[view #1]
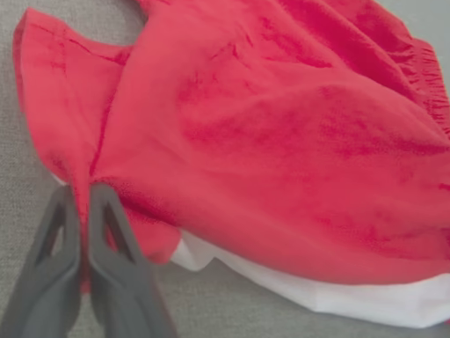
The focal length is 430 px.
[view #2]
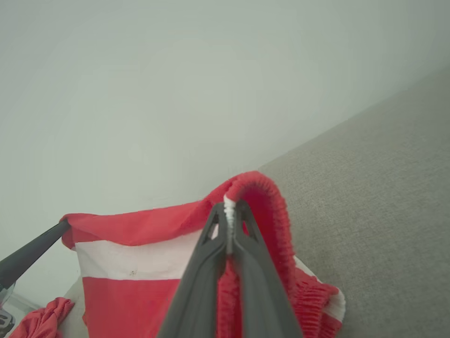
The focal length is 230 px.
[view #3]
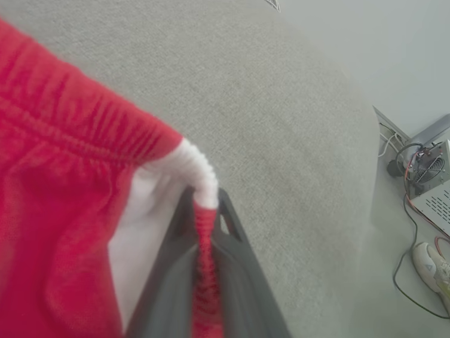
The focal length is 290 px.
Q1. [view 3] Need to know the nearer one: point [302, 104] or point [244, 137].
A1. point [244, 137]

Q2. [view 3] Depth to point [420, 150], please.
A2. Estimated at 1.105 meters.

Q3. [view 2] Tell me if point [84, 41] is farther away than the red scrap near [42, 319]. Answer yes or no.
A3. yes

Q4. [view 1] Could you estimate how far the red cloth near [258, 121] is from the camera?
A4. Roughly 0.221 meters.

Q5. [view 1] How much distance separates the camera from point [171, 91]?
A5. I'd say 0.194 meters.

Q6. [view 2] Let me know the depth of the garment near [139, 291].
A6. I'd say 0.188 meters.

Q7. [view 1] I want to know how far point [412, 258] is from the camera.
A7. Approximately 0.267 meters.

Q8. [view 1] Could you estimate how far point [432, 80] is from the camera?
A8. 0.329 meters, roughly.

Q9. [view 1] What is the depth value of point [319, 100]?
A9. I'd estimate 0.238 meters.

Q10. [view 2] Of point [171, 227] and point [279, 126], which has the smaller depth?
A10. Point [171, 227] is nearer the lens.

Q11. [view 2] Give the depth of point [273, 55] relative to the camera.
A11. That's 0.473 meters.

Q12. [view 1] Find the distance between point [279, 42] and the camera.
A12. Roughly 0.283 meters.

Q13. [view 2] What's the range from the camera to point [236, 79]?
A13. Estimated at 0.504 meters.

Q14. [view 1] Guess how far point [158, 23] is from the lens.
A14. 0.213 meters, roughly.

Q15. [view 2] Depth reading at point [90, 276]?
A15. About 0.223 meters.

